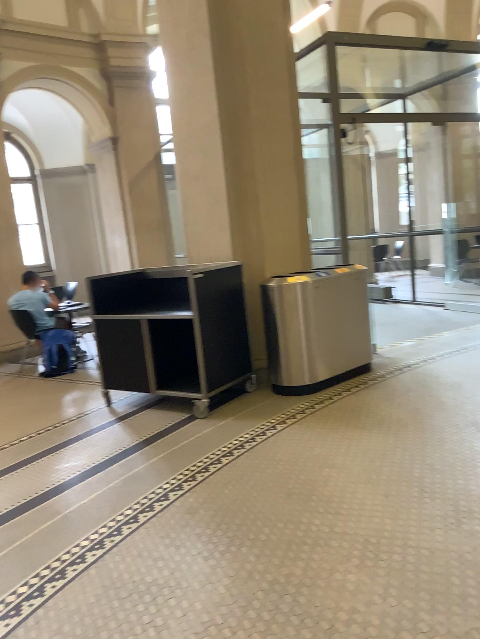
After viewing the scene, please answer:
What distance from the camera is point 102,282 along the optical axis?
15.7ft

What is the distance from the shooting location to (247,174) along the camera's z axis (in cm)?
484

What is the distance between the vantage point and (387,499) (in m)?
2.70

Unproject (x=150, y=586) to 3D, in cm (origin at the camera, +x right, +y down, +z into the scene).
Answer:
(-38, 112, 222)

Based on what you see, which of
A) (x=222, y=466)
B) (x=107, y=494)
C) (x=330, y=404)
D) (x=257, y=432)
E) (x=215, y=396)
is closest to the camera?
(x=107, y=494)

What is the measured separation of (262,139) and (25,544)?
380 centimetres

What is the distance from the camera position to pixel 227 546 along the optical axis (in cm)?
244

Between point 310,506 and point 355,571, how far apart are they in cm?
55

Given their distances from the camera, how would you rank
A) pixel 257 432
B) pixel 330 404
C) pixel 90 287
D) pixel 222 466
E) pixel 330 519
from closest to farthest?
1. pixel 330 519
2. pixel 222 466
3. pixel 257 432
4. pixel 330 404
5. pixel 90 287

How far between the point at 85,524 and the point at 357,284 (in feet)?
9.99

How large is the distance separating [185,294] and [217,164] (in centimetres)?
130

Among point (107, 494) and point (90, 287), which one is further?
point (90, 287)

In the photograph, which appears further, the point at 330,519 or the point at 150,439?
the point at 150,439

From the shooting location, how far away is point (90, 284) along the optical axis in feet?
15.8

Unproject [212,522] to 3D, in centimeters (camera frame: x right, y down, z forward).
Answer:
(-14, 102, 267)

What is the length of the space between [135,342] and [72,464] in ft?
5.21

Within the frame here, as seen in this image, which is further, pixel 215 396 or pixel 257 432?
pixel 215 396

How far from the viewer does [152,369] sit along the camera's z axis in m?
4.93

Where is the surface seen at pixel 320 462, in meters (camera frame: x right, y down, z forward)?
(0.48, 0.87, 3.22)

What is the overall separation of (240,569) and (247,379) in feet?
8.63

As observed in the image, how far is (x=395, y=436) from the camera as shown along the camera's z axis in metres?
3.47

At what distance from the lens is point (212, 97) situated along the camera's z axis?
4746mm

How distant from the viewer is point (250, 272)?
4.96 m
